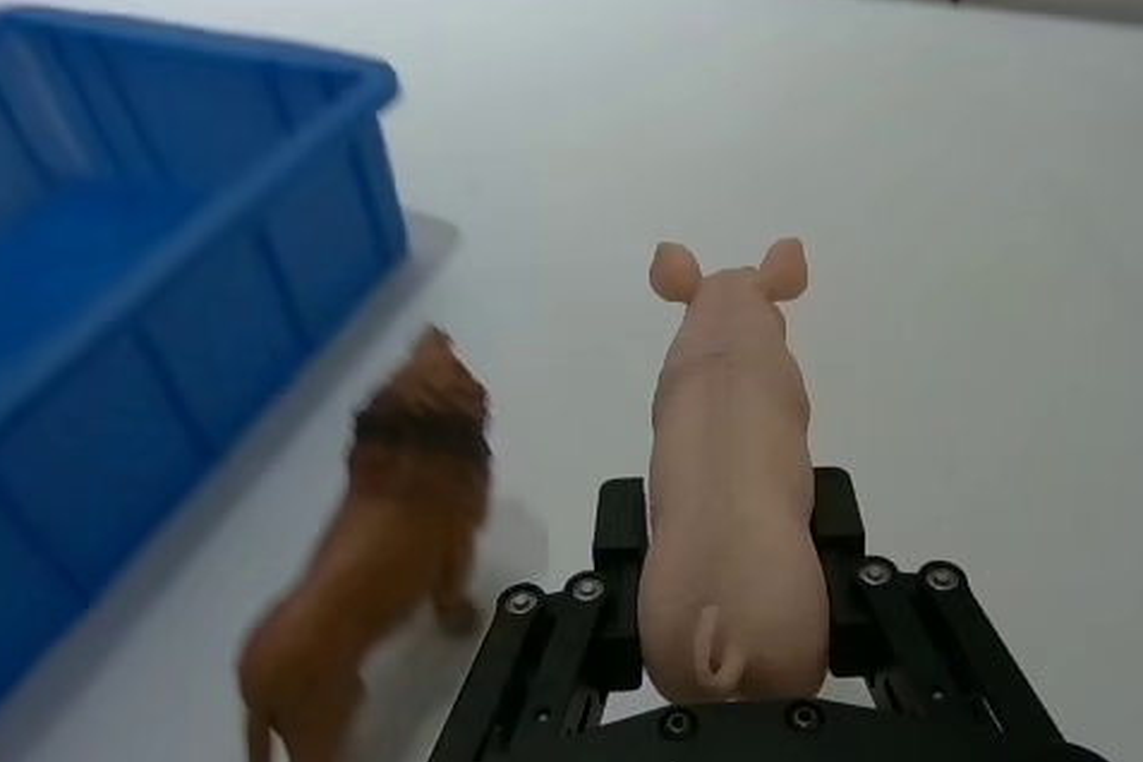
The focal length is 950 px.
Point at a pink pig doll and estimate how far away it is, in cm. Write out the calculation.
Pixel: (727, 410)
Opposite edges: (647, 474), (810, 468)
Span in the image = sqrt((810 - 647)^2 + (474 - 468)^2) = 163 px
Actual span: about 2.6 cm
Depth = focal length * actual span / span in the image = 950 * 2.6 / 163 = 15.2 cm
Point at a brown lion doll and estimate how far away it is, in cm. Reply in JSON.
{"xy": [379, 578], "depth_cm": 19.8}
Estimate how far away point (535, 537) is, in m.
0.26
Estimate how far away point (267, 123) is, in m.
0.34
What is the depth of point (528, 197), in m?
0.38
